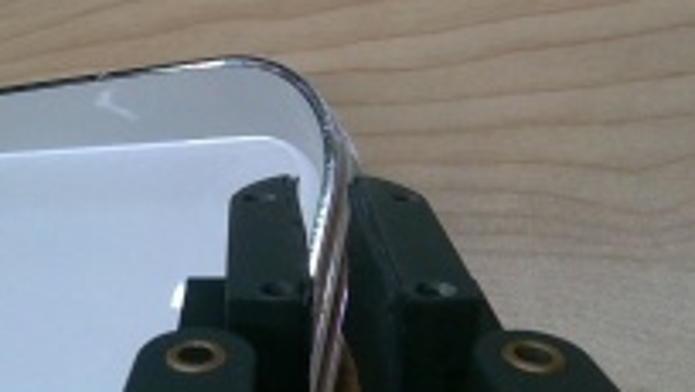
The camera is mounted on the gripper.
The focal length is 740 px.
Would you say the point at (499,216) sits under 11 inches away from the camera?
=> Yes.
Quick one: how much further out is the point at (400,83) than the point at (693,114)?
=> 1.2 inches.
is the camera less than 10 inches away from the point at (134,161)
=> Yes.
